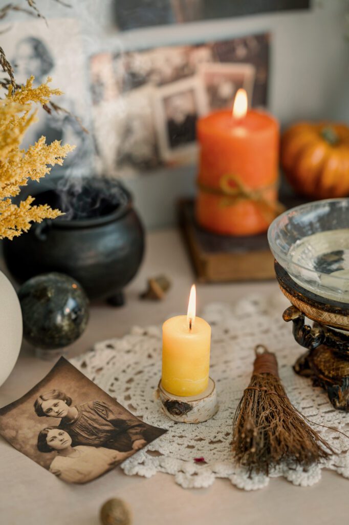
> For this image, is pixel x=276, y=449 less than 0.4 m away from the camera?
no
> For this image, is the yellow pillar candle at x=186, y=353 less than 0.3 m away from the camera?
no
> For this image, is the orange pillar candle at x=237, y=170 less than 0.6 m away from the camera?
no
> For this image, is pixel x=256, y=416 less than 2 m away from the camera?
yes
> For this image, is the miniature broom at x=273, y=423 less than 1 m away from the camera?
yes
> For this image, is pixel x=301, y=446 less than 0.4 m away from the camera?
no
